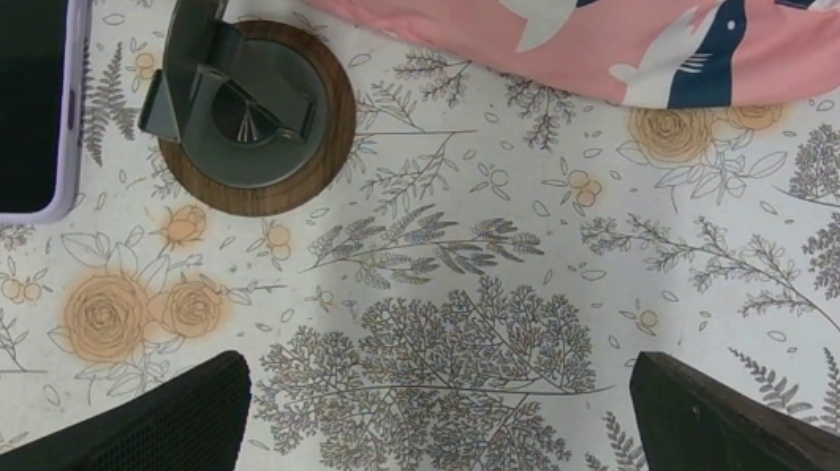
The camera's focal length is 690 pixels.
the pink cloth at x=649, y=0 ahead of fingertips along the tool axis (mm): 183
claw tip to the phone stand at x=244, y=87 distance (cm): 16
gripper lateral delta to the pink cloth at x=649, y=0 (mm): right: 83
